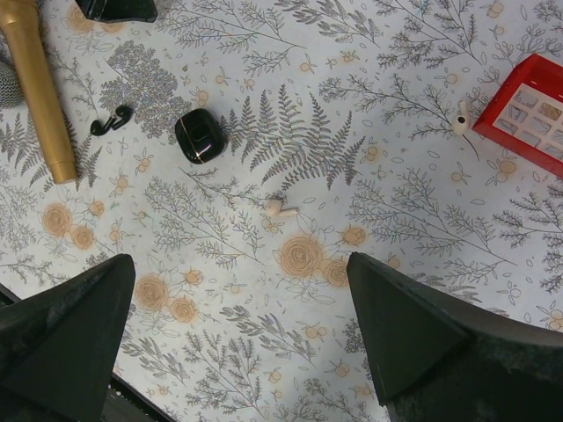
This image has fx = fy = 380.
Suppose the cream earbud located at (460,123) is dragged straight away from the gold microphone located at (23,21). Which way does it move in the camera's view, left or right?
right
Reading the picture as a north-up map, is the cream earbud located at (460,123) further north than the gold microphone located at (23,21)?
no
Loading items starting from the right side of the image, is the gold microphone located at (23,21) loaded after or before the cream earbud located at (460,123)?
after
